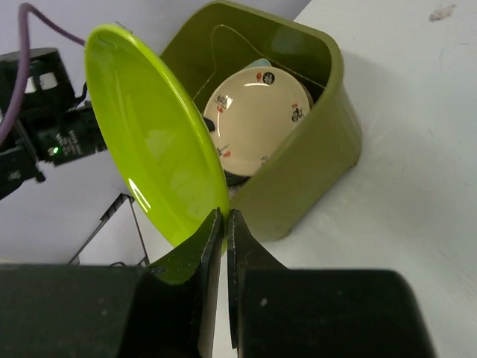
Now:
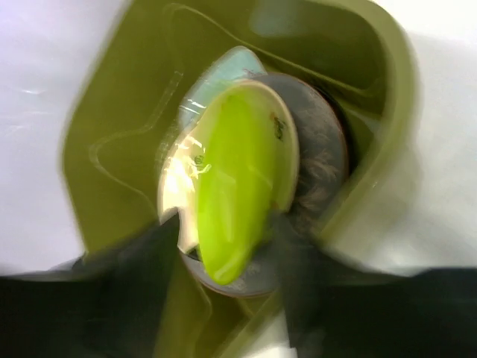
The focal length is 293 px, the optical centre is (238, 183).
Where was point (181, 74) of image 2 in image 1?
[215, 72]
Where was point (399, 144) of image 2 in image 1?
[329, 97]
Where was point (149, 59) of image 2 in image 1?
[195, 58]
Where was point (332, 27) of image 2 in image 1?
[313, 47]
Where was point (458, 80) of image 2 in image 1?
[394, 94]
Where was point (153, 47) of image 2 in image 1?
[200, 50]
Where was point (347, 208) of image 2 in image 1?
[303, 124]
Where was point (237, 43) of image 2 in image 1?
[259, 56]
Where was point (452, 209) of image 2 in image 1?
[379, 169]
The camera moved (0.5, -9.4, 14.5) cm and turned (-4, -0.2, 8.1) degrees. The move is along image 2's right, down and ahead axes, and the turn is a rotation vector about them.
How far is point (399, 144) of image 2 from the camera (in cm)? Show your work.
Same point in image 1: (329, 97)
Lens distortion: small
Corrected for the turn = (329, 97) rotated by (4, 0.2, -8.1) degrees = (318, 62)
Disparity in y = 62 - 144 = -82 px
Pixels from centre = 62 - 183 = -121 px
Depth = (focal length × move down - pixels from centre × move ahead) / disparity = (293 × (-9.4) - (-121) × 14.5) / (-82) = (-2754.2 - (-1754.5)) / (-82) = -999.7 / (-82) = 12.2 cm
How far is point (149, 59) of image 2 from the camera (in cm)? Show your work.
Same point in image 1: (195, 58)
Lens distortion: small
Corrected for the turn = (195, 58) rotated by (4, 0.2, -8.1) degrees = (175, 41)
Disparity in x = 175 - 149 = 26 px
Pixels from centre = 175 - 238 = -63 px
Depth = (focal length × move right - pixels from centre × move ahead) / disparity = (293 × 0.5 - (-63) × 14.5) / 26 = (146.5 - (-913.5)) / 26 = 1060 / 26 = 40.8 cm
